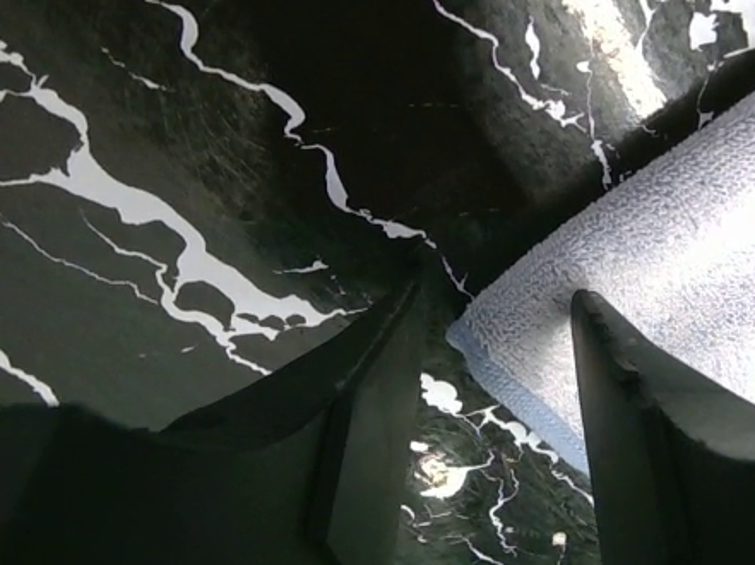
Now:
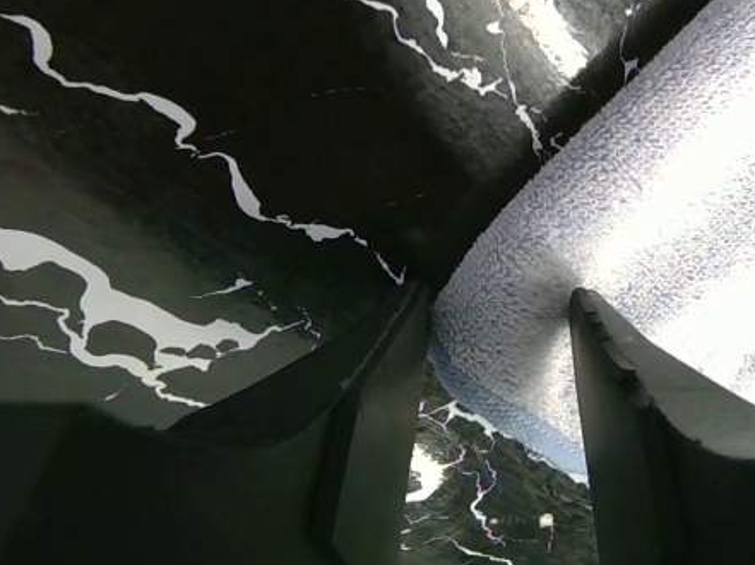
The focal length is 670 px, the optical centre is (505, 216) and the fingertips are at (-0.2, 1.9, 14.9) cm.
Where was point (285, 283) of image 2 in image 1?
[356, 271]
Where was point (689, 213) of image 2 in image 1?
[740, 260]
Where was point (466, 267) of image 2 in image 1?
[517, 272]
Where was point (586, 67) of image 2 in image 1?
[663, 113]
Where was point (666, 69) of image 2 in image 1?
[740, 121]
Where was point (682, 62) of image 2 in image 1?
out of view
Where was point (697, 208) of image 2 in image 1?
[750, 257]
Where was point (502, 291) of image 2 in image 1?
[552, 301]
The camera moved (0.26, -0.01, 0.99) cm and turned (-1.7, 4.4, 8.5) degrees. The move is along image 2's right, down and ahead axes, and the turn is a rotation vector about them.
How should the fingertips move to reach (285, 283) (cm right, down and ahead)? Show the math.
In image 1: (356, 271)
Lens distortion: small
Corrected for the turn = (356, 271) rotated by (1.7, -4.4, -8.5) degrees = (310, 278)
Parallax in x = 310 − 285 = 25 px
Pixels from centre = 310 − 505 = -195 px
Depth = (focal length × move right − pixels from centre × move ahead) ÷ parallax = (670 × 0.26 − (-195) × 0.99) ÷ 25 = (174.2 − (-193.05)) ÷ 25 = 367.25 ÷ 25 = 14.7 cm
Right of the camera = (x − centre x) × depth ÷ focal length = (285 − 505) × 14.7 ÷ 670 = -4.8 cm
Down from the camera = (y − centre y) × depth ÷ focal length = (283 − 216) × 14.7 ÷ 670 = 1.5 cm
Offset = (right, down, depth) − fingertips = (-4.8, 1.5, 14.7) − (-0.2, 1.9, 14.9) = (-4.6, -0.4, -0.2) cm
Would closing now pinch that exact spot? maybe
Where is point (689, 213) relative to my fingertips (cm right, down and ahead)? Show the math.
In image 1: (740, 260)
Lens distortion: small
Corrected for the turn = (740, 260) rotated by (1.7, -4.4, -8.5) degrees = (686, 209)
Parallax in y = 209 − 213 = -4 px, too small to triangulate
Depth by eye ≈ 15.2 cm
Right of the camera = (x − centre x) × depth ÷ focal length = (689 − 505) × 15.2 ÷ 670 = 4.2 cm
Down from the camera = (y − centre y) × depth ÷ focal length = (213 − 216) × 15.2 ÷ 670 = -0.1 cm
Offset = (right, down, depth) − fingertips = (4.2, -0.1, 15.2) − (-0.2, 1.9, 14.9) = (4.4, -2.0, 0.3) cm
Would closing now pinch that exact spot? no
